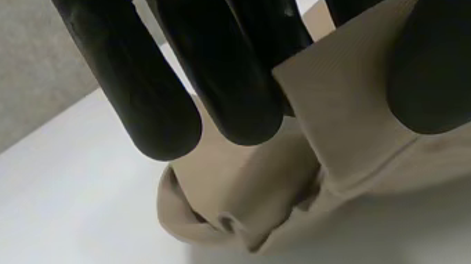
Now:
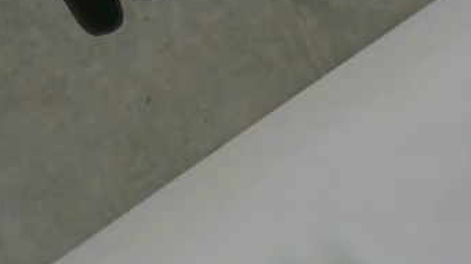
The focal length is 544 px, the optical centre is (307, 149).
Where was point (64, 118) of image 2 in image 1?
out of view
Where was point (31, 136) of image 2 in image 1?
out of view
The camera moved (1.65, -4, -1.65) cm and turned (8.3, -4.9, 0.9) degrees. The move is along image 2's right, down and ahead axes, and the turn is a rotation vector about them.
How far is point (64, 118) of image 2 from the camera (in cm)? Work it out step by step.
In image 1: out of view, so can't triangulate
Depth ≈ 63.1 cm
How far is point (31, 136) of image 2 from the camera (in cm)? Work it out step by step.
In image 1: out of view, so can't triangulate
Depth ≈ 62.3 cm
